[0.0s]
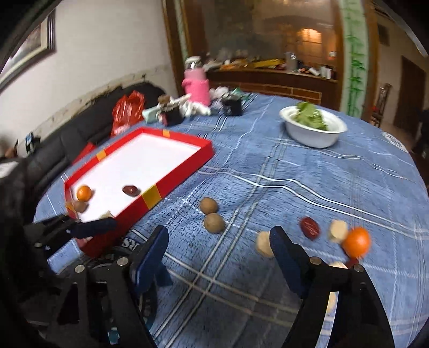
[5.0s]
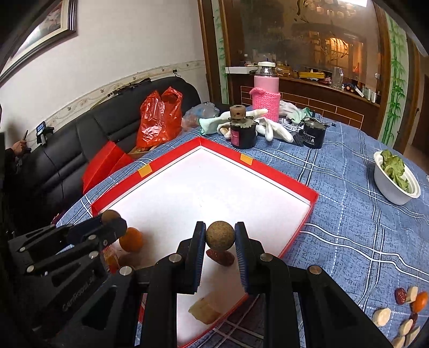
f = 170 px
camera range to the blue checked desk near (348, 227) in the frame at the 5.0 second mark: 18.1cm
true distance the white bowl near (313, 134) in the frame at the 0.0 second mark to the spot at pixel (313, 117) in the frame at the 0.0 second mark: 4.9cm
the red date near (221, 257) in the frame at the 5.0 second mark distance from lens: 16.7cm
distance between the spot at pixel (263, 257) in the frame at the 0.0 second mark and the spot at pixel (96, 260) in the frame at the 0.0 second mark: 19.8cm
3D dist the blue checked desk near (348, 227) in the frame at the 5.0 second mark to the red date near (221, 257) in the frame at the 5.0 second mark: 19.0cm
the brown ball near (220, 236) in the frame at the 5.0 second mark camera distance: 10.8cm
